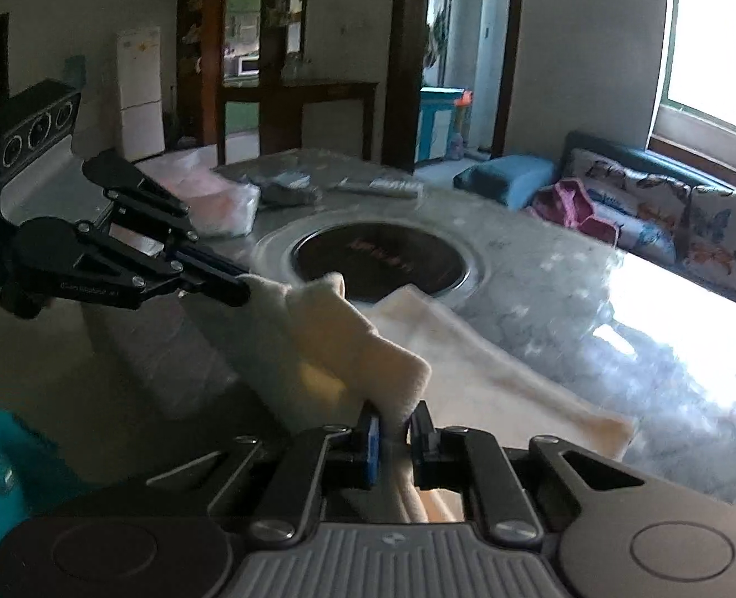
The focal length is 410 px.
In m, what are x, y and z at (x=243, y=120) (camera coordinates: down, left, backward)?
(-1.850, 1.313, -3.836)

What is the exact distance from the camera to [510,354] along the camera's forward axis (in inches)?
15.35

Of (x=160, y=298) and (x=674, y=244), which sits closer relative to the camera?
(x=160, y=298)

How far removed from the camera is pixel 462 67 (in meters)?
3.87

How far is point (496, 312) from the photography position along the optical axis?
457 mm

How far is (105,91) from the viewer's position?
3.38 meters

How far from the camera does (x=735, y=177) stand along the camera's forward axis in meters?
1.50

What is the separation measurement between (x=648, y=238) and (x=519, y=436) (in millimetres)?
1557

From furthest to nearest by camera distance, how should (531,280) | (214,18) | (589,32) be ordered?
(214,18), (589,32), (531,280)

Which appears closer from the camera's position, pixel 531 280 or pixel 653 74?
pixel 531 280

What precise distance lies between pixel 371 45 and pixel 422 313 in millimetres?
2561

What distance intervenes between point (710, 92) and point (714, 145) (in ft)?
1.28

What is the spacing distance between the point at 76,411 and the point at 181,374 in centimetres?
11.6

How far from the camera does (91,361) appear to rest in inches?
14.23

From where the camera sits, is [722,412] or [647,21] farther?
[647,21]

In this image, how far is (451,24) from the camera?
11.720ft

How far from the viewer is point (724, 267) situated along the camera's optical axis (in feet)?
4.20

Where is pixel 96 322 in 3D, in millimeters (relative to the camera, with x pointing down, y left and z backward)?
(26, 328, -416)

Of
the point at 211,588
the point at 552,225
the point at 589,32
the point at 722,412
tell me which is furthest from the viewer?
the point at 589,32

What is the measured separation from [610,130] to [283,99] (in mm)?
2015

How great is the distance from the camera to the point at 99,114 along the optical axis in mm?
3476

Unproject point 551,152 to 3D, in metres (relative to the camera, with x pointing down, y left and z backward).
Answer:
(-0.798, -0.977, -1.955)

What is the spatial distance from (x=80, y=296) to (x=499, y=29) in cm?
464.4
